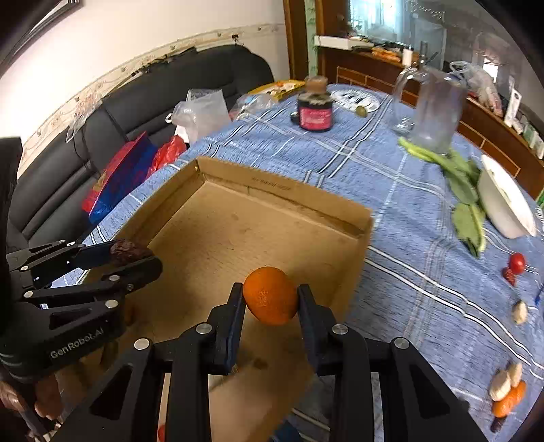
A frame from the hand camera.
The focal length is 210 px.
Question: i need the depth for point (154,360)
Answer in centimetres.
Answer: About 6.1 centimetres.

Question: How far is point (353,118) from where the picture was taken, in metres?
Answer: About 0.322 metres.

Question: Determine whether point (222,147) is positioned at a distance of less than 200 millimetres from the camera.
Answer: No.

